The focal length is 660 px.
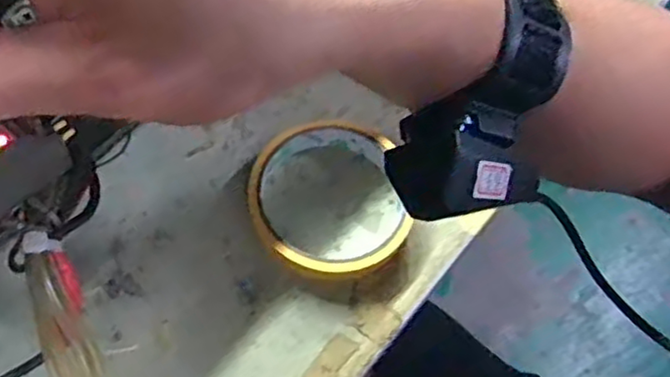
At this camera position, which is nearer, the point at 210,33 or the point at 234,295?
the point at 210,33

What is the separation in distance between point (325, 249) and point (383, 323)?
5.1 cm

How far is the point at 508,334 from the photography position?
1062mm

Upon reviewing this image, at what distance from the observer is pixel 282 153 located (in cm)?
37.7

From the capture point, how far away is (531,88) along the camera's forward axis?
0.257 m

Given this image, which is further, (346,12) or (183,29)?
(346,12)

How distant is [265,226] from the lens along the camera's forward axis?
34.4cm

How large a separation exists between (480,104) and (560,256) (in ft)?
2.826

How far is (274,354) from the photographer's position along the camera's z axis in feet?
1.104

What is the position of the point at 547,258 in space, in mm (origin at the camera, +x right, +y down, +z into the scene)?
(338, 111, 1061)

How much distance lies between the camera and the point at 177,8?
0.165 meters

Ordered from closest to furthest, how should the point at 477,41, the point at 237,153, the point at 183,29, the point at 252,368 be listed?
the point at 183,29
the point at 477,41
the point at 252,368
the point at 237,153

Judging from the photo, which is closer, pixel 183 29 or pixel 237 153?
pixel 183 29

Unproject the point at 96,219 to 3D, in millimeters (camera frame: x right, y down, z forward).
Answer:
(-129, 17, 356)

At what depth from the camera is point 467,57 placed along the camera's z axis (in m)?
0.234

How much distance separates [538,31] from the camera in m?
0.245

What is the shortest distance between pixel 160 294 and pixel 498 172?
187 millimetres

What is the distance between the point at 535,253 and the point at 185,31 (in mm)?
976

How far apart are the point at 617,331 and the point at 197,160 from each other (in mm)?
868

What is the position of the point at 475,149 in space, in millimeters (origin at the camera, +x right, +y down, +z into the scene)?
(53, -15, 252)

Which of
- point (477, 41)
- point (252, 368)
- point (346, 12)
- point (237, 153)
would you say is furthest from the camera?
point (237, 153)

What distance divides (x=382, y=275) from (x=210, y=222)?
0.318 ft

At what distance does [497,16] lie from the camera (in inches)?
9.18
